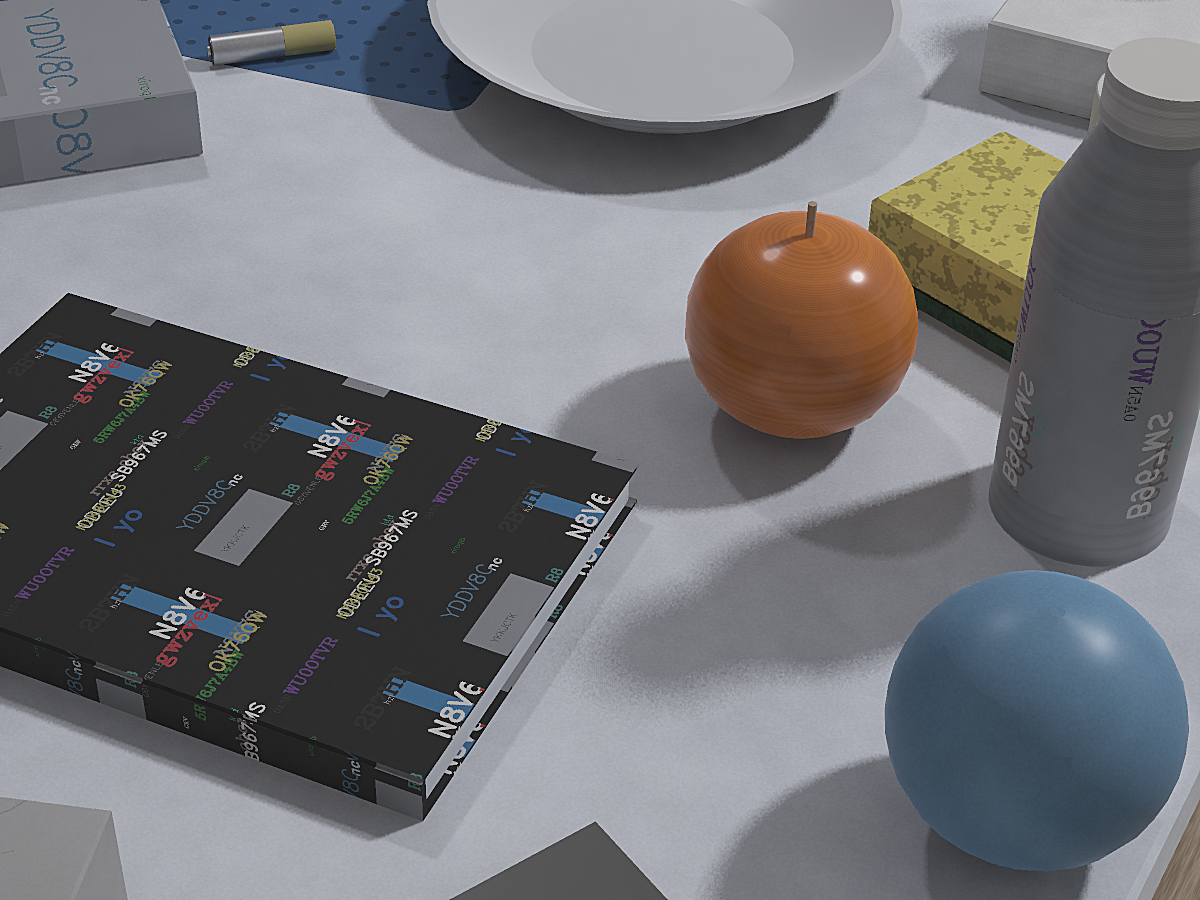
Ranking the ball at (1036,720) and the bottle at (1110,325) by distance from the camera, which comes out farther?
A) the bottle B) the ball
A
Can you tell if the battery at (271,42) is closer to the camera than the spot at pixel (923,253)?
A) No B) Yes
A
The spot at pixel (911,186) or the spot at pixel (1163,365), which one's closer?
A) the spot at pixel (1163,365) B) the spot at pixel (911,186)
A
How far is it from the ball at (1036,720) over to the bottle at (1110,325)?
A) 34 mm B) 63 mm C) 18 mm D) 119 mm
D
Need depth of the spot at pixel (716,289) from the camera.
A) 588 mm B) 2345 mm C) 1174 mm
A
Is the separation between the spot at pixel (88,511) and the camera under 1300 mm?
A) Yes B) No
A
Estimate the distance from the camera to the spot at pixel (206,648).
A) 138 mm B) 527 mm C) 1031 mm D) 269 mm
B
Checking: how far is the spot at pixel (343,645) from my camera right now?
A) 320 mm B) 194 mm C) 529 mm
C
